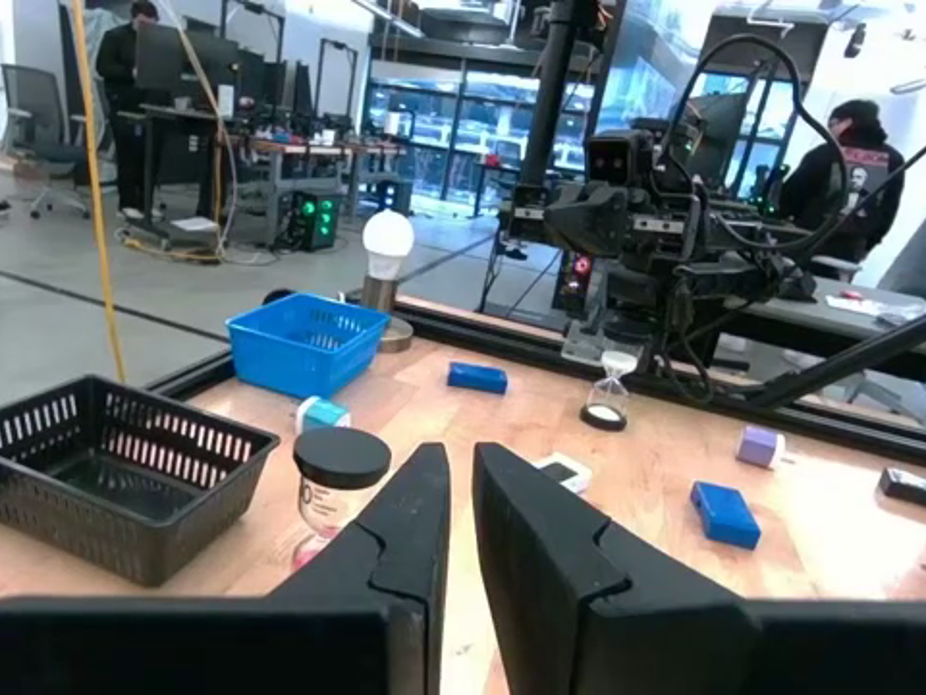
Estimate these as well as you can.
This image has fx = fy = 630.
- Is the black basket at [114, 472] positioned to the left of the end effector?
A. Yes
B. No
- A.
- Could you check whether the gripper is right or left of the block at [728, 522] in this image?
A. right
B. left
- B.
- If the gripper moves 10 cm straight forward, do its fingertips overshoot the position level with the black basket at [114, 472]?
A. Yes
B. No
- B.
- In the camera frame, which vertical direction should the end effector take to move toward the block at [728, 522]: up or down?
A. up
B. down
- B.
